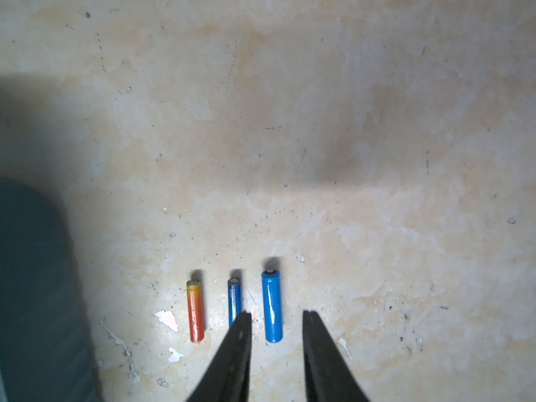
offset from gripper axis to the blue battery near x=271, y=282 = 0.002 m right, then 0.037 m down
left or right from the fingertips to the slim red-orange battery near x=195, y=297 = Left
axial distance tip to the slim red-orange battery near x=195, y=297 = 0.054 m
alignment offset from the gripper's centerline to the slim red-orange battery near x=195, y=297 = 0.054 m left, then 0.048 m down
